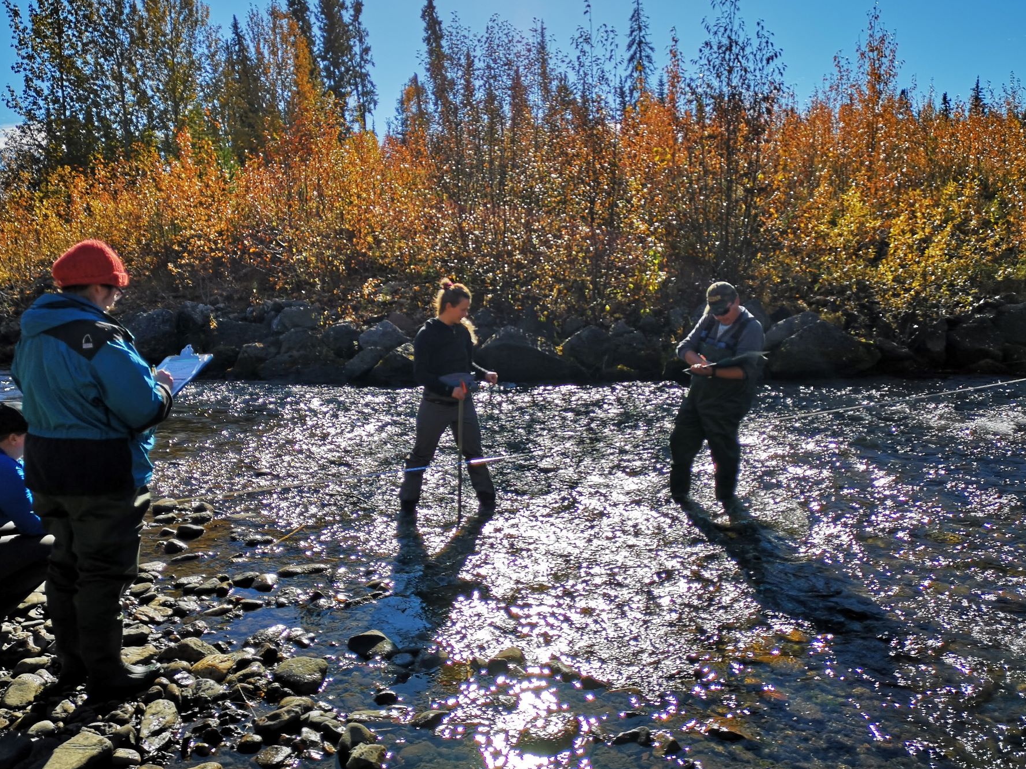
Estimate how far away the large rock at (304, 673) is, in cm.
452.0
